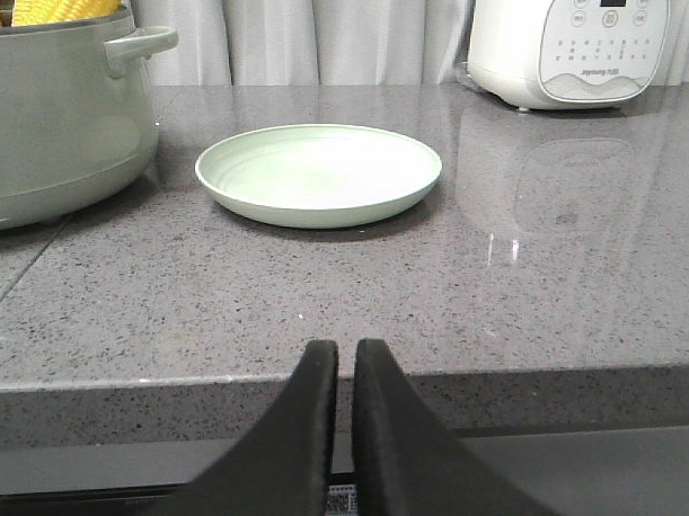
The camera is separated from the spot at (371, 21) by 32 inches.
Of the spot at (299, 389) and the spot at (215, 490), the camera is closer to the spot at (215, 490).
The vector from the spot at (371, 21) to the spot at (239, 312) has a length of 24 inches.
